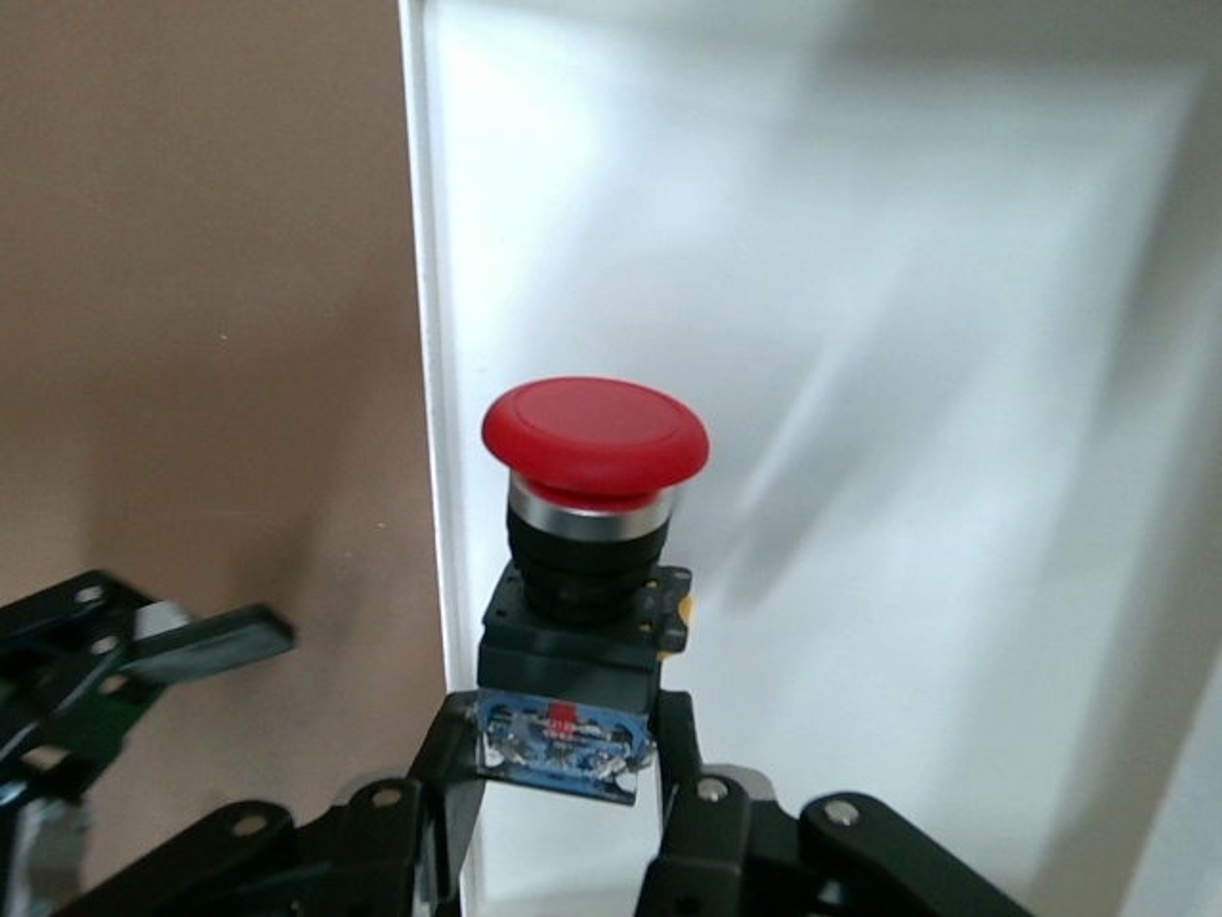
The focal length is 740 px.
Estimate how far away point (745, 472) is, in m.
0.254
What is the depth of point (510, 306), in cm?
23.8
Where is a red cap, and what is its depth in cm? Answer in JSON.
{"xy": [596, 444], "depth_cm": 12.6}
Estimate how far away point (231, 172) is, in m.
0.299
